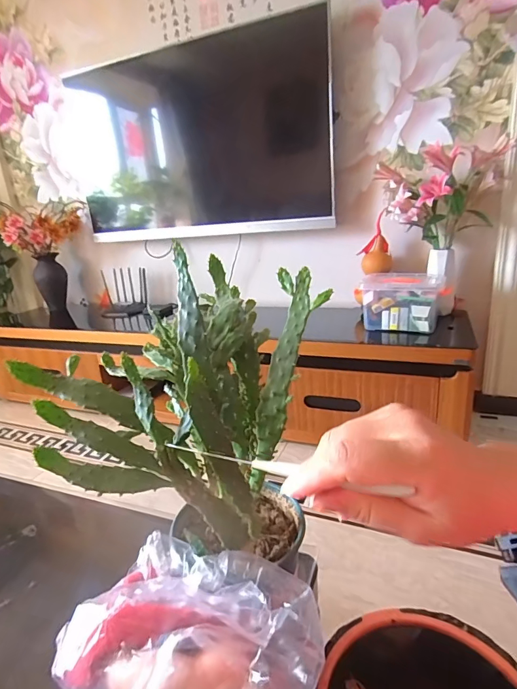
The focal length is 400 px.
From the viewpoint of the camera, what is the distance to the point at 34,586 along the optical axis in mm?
512

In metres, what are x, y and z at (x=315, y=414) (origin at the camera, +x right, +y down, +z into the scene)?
(0.196, 0.242, 1.385)

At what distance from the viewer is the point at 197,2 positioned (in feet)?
5.510

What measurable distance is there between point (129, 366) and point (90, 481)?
90mm

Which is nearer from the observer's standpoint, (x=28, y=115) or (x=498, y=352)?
(x=498, y=352)

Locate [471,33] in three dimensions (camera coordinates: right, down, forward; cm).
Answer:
(72.8, -106.4, 136.4)

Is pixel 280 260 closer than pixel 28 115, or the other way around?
pixel 280 260

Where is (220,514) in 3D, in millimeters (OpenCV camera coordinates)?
(-33, 147, 345)

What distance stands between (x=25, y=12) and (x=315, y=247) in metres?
1.972

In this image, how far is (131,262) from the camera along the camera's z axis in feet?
6.510

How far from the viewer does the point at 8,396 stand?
208.8 cm

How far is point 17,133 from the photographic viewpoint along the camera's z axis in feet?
7.454

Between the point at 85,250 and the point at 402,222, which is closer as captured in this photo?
the point at 402,222

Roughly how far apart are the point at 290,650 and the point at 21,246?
2.274 meters

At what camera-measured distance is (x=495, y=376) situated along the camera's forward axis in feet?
5.149

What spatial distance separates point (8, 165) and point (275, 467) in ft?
9.239

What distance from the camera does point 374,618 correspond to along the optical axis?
565 millimetres

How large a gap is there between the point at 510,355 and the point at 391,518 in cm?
159.6

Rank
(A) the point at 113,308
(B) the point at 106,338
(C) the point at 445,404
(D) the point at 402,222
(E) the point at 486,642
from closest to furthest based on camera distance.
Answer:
(E) the point at 486,642 → (C) the point at 445,404 → (D) the point at 402,222 → (B) the point at 106,338 → (A) the point at 113,308

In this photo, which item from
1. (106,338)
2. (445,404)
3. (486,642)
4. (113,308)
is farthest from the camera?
(113,308)

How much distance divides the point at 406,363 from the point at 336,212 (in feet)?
2.276

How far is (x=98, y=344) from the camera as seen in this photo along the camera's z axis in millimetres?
1709

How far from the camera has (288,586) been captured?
325mm
